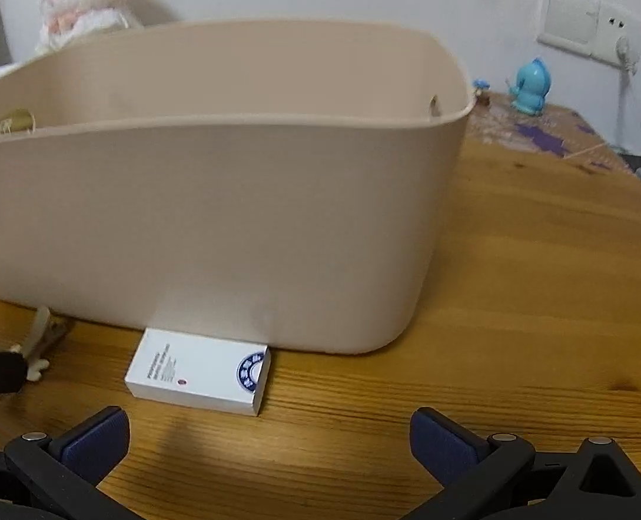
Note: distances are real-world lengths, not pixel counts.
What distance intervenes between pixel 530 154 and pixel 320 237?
34.0 centimetres

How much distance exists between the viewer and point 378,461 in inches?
6.45

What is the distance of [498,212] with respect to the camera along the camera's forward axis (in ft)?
1.010

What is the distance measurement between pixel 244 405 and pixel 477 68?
1.806 feet

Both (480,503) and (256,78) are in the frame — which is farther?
(256,78)

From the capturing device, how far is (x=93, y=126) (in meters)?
0.123

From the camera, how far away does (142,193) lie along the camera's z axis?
5.47 inches

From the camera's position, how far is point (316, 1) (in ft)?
1.651

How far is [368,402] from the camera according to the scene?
186mm

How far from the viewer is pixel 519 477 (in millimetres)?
76

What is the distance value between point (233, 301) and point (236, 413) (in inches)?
1.94

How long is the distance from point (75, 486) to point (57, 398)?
0.481ft

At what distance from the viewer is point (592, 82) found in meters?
0.517

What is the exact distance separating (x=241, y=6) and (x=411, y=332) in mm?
500

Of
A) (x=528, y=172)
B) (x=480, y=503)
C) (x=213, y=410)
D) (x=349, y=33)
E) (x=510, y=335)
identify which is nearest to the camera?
(x=480, y=503)

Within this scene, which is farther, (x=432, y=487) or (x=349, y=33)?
(x=349, y=33)

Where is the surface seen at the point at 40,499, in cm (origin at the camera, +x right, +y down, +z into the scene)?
(-5.0, 4.2, 5.9)

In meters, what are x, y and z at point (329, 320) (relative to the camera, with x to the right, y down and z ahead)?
(0.004, 0.025, 0.177)

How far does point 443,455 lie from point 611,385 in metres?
0.151

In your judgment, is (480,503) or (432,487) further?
(432,487)

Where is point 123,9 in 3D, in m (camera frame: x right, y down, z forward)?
(-0.237, -0.328, 0.454)

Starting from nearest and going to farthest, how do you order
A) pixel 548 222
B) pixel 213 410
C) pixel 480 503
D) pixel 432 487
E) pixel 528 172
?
pixel 480 503, pixel 432 487, pixel 213 410, pixel 548 222, pixel 528 172

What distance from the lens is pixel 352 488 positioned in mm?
155
